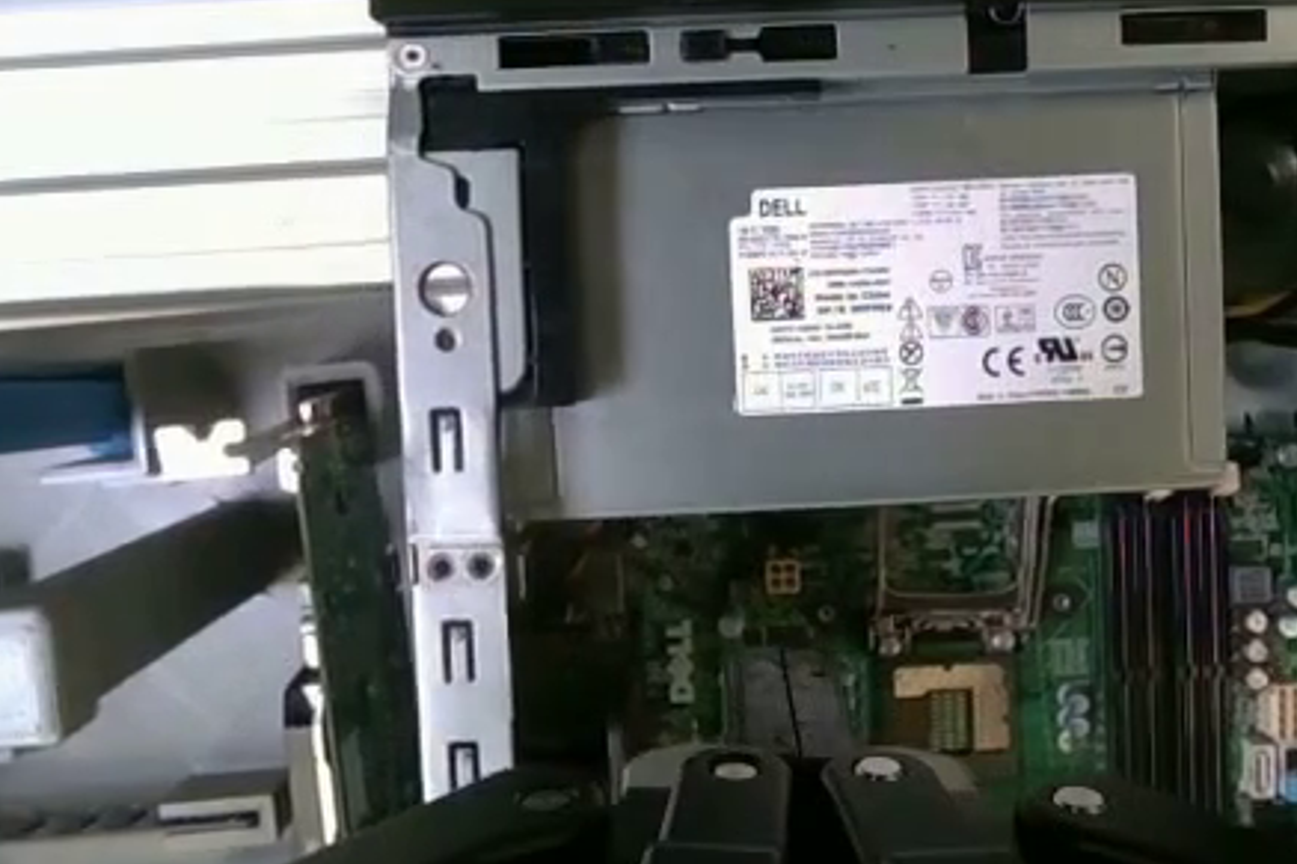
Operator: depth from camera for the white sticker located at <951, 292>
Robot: The photo places the white sticker located at <951, 292> at a depth of 8.8 in.
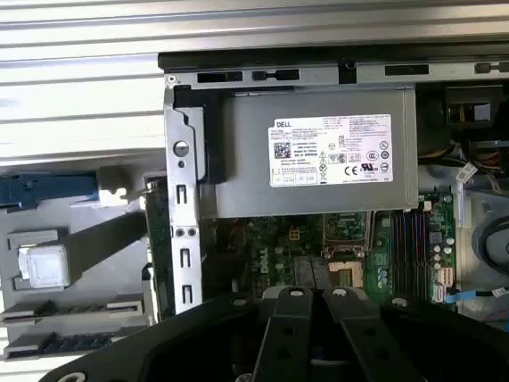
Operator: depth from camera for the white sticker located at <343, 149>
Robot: The photo places the white sticker located at <343, 149> at a depth of 8.8 in.
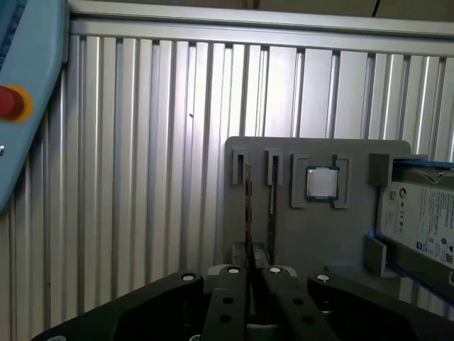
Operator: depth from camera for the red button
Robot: The photo places the red button at a depth of 10.2 in.
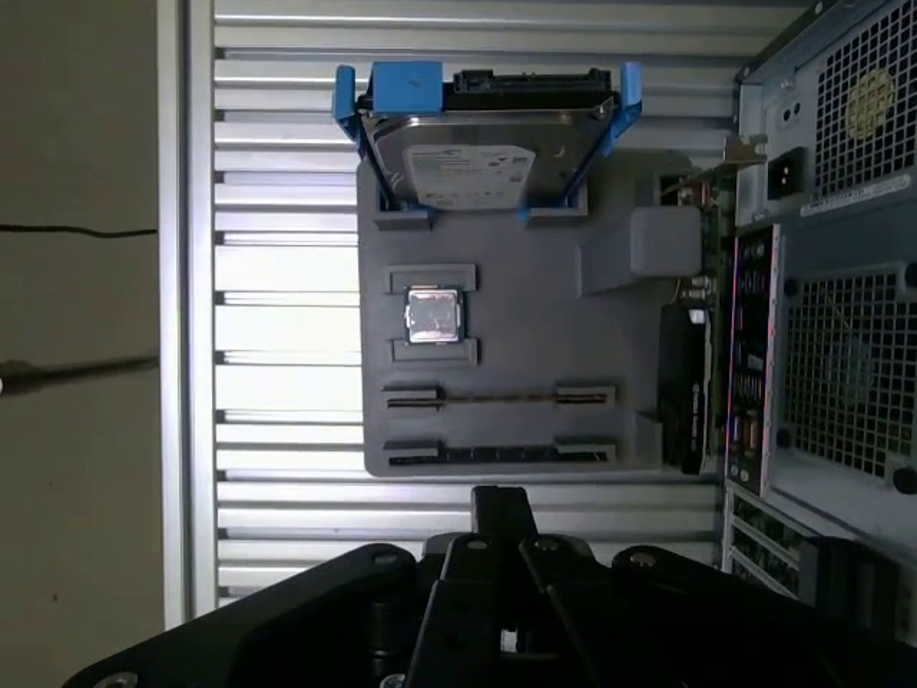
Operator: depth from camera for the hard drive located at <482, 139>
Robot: The photo places the hard drive located at <482, 139> at a depth of 9.3 in.
